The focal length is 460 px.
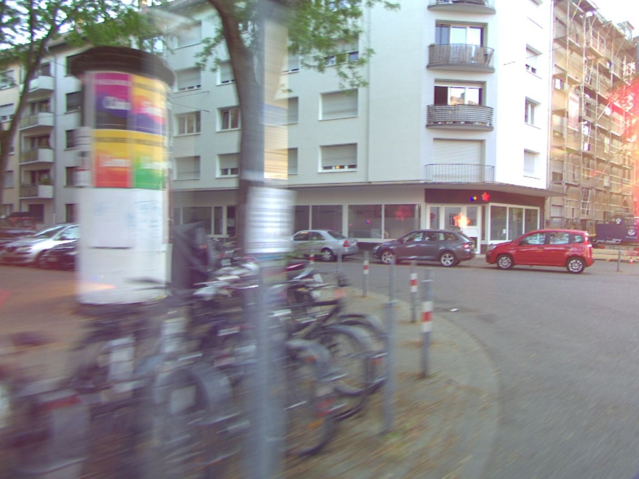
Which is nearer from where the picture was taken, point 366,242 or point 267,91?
point 267,91

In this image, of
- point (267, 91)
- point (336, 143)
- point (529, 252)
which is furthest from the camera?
point (336, 143)

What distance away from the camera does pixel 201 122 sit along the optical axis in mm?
1451

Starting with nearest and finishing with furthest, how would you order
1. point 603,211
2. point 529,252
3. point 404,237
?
point 529,252 → point 404,237 → point 603,211

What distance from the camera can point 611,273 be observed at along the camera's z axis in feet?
54.0

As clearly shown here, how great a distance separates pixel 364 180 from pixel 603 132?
21.5 meters

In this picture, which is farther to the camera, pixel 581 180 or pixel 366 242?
pixel 581 180

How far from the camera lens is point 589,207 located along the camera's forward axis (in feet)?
110

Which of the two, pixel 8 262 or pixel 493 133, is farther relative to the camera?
pixel 493 133

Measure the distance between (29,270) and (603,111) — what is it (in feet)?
122

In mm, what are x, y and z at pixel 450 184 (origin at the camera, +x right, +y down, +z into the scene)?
(5987, -2473, 21677)

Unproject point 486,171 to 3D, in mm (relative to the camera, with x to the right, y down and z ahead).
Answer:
(8128, -3227, 23061)

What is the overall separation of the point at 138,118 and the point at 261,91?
5497 mm

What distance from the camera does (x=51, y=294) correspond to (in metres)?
8.62

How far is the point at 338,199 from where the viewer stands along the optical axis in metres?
24.7

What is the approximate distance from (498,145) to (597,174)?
465 inches

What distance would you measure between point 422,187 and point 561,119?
12.9 meters

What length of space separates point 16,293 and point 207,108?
9168mm

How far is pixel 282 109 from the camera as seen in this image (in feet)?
7.54

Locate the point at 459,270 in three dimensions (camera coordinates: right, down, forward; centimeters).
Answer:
(487, 104, 1649)

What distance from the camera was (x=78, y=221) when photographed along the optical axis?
23.0ft

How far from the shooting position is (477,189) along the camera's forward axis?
23.1 meters

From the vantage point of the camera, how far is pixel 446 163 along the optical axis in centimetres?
2293
